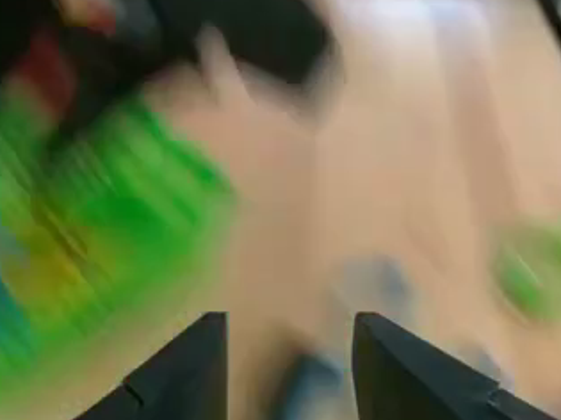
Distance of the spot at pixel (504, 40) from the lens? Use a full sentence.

The camera sees the spot at pixel (504, 40) at a depth of 48.4cm.

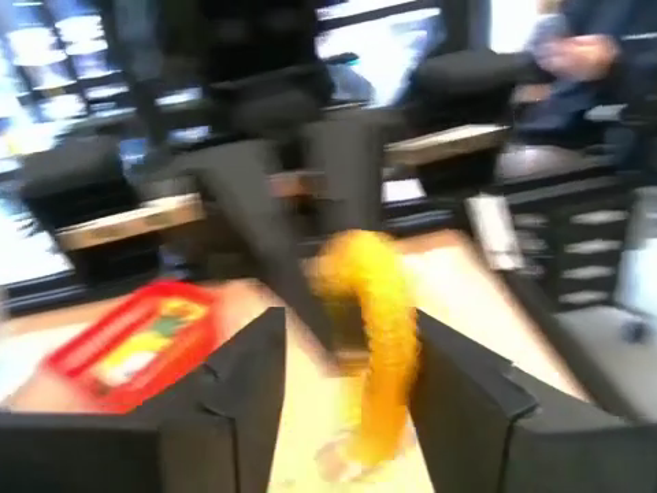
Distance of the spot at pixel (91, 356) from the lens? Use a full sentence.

The camera sees the spot at pixel (91, 356) at a depth of 44.4cm.

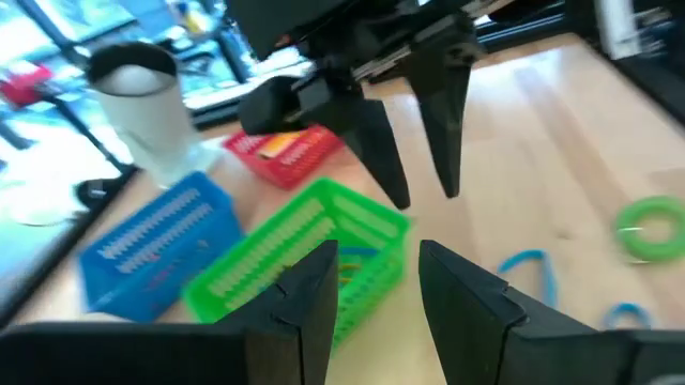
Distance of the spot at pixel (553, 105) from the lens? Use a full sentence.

The camera sees the spot at pixel (553, 105) at a depth of 38.4cm.

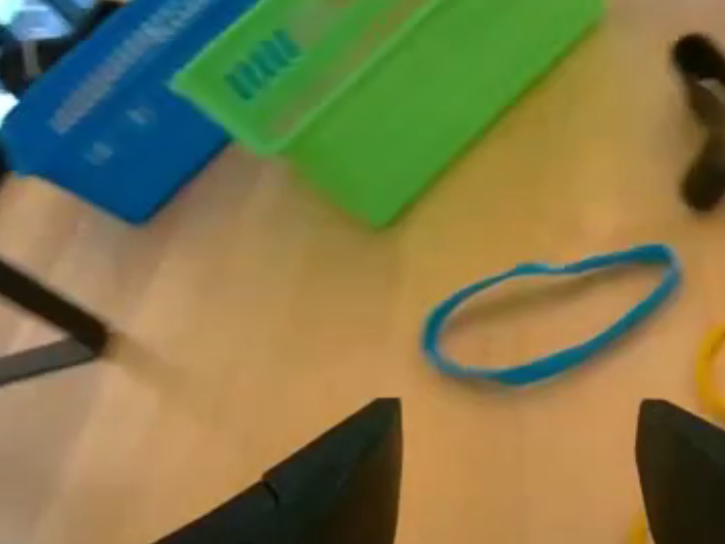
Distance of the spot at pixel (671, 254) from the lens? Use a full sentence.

The camera sees the spot at pixel (671, 254) at a depth of 16.2cm.

